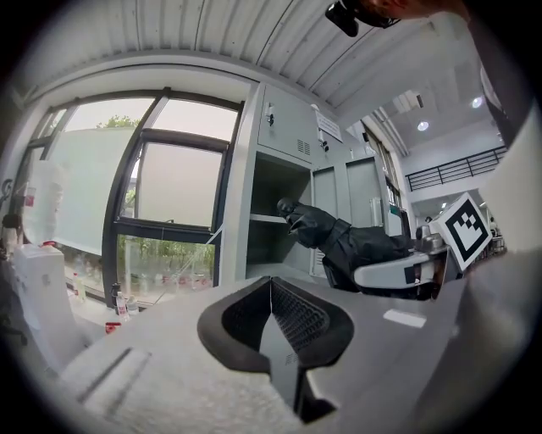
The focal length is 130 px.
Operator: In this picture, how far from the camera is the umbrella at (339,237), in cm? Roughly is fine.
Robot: 17 centimetres.
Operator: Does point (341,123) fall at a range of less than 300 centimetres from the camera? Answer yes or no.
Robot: Yes.
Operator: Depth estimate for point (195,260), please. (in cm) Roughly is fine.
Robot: 102 centimetres.
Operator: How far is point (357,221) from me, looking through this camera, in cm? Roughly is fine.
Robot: 37 centimetres.
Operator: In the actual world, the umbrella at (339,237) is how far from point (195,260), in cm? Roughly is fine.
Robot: 120 centimetres.
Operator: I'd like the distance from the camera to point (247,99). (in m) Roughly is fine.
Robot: 1.07 metres.
